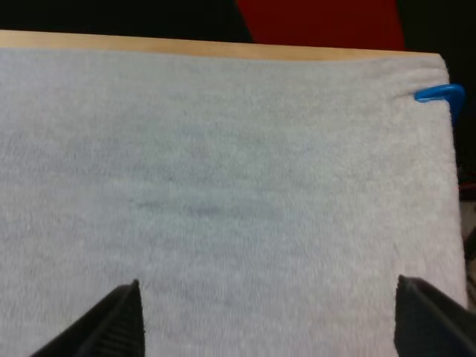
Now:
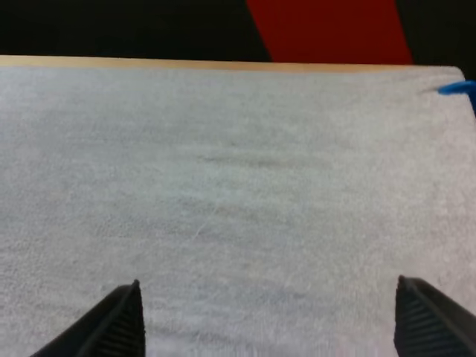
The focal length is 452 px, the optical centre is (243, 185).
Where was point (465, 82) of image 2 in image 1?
[448, 86]
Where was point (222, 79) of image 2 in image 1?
[162, 70]
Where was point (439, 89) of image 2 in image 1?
[415, 94]
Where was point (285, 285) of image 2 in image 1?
out of view
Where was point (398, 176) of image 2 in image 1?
[355, 233]
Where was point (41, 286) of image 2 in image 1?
out of view
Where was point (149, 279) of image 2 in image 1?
out of view
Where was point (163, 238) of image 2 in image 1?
hidden
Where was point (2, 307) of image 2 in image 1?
out of view
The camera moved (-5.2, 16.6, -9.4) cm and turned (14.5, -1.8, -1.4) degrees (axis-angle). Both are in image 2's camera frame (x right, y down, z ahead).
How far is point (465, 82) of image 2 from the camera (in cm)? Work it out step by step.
In image 1: (448, 86)
Lens distortion: small
Corrected for the turn = (448, 86) rotated by (-14.5, 1.8, 1.4) degrees = (462, 206)
Parallax in y = 206 − 82 = 124 px
Pixels from centre = 206 − 185 = 21 px
Depth = (focal length × move down − pixels from centre × move ahead) ÷ parallax = (452 × 16.6 − 21 × (-9.4)) ÷ 124 = (7503.2 − (-197.4)) ÷ 124 = 7700.6 ÷ 124 = 62.1 cm
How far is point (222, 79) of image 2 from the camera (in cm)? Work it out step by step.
In image 1: (162, 70)
Lens distortion: small
Corrected for the turn = (162, 70) rotated by (-14.5, 1.8, 1.4) degrees = (180, 185)
Parallax in y = 185 − 79 = 106 px
Pixels from centre = 185 − 185 = 0 px
Depth = (focal length × move down − pixels from centre × move ahead) ÷ parallax = (452 × 16.6 − 0 × (-9.4)) ÷ 106 = (7503.2 − 0) ÷ 106 = 7503.2 ÷ 106 = 70.8 cm
